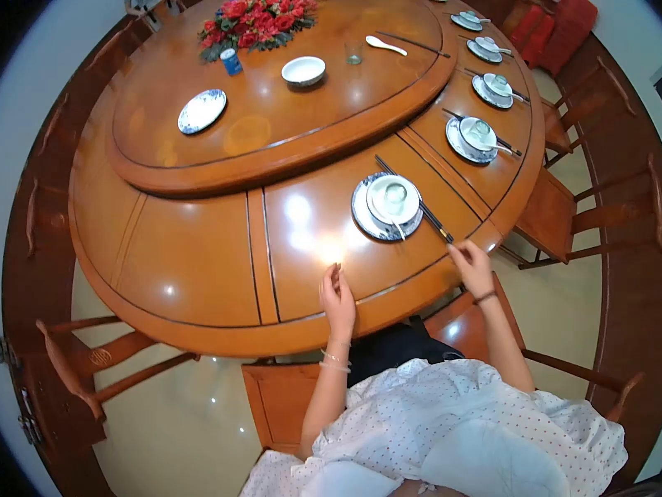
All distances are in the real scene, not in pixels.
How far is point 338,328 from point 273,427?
0.711 m

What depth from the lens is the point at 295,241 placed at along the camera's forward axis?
2.913 m

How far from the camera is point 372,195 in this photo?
1.752 feet

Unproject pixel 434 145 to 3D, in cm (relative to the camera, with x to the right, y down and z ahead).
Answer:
(27.6, -28.2, 60.7)

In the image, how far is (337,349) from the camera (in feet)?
1.363

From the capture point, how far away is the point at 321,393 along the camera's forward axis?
14.61 inches

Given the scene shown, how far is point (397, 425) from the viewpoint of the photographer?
200 mm

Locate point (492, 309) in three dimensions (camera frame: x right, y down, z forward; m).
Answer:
(0.253, 0.095, 0.332)

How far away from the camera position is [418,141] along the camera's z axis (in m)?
0.606

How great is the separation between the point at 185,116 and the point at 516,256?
1.683m

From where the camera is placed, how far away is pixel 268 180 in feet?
1.953

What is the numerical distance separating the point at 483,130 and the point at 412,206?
0.306 m

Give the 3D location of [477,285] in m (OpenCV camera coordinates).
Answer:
(0.233, 0.059, 0.355)

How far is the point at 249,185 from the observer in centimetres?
59.4

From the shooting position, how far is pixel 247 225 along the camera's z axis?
587mm
